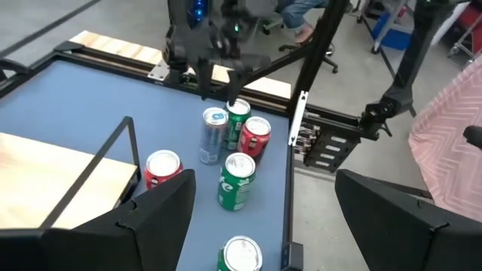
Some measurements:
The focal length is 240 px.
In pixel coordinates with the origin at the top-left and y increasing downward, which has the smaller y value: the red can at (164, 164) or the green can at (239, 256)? the red can
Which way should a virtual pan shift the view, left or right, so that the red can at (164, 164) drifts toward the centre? left
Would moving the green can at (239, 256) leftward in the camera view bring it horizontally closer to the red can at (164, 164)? yes
